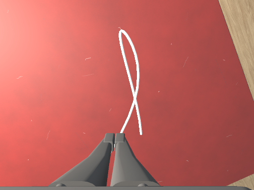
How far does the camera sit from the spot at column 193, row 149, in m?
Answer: Around 0.247 metres.
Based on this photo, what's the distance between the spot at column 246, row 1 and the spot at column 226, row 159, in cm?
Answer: Around 114.7 centimetres.
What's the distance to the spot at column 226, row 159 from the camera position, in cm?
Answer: Around 25.4 centimetres.
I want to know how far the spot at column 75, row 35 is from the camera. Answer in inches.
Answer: Around 8.0 inches.
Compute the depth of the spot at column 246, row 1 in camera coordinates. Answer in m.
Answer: Around 0.930 metres.
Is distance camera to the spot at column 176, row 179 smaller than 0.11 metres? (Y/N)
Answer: N.
